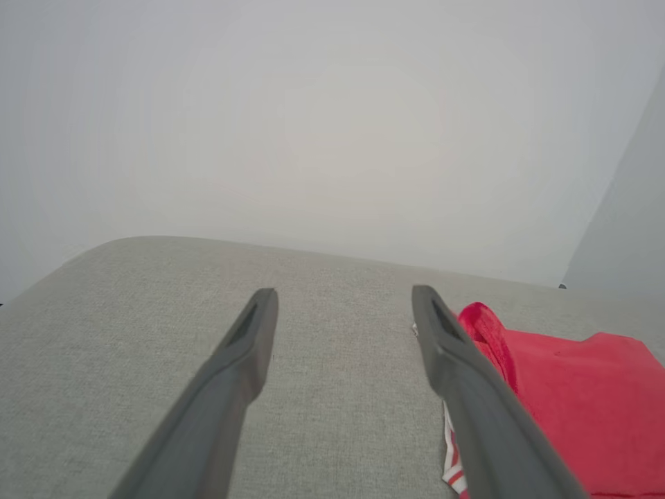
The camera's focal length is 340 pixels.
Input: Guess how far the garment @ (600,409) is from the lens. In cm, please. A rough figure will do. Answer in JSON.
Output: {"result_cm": 25}
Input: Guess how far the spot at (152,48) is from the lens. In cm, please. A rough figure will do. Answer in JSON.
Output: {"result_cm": 52}
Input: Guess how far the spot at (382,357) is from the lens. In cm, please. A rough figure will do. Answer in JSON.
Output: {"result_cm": 29}
